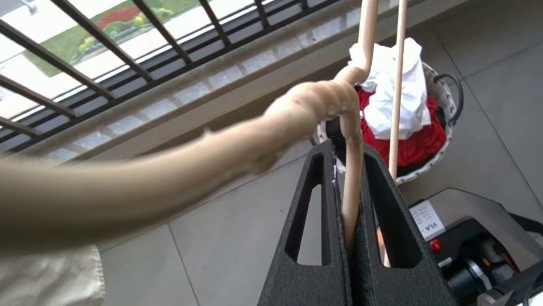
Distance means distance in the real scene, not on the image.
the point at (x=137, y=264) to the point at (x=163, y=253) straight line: 8.3 cm
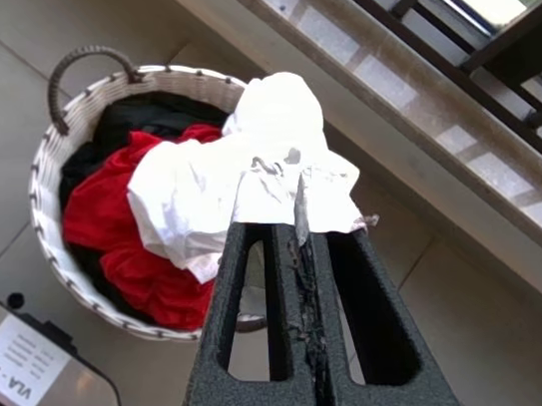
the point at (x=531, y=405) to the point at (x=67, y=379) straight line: 73.5 cm
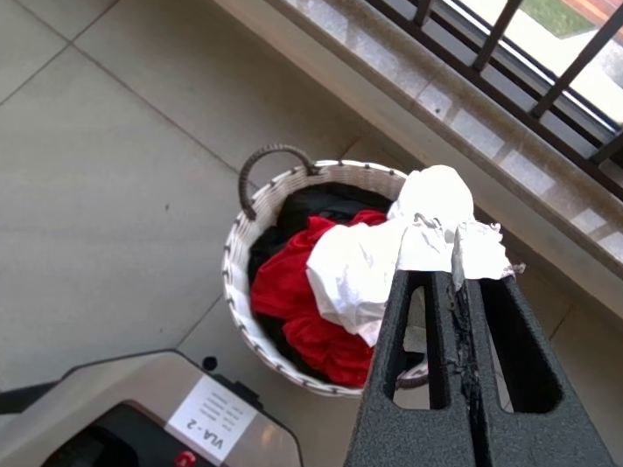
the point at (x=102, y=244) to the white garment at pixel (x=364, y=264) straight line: 54.9 cm
